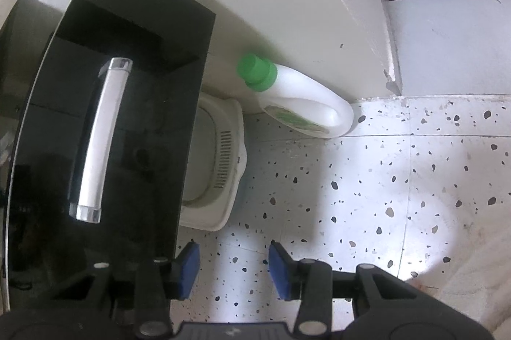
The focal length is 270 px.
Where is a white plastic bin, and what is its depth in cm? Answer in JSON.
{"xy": [215, 161], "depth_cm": 64.4}
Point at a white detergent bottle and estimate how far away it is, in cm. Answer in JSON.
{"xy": [297, 102], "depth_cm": 47.5}
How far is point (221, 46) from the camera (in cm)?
44.5
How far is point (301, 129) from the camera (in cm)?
60.1
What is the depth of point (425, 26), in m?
0.44
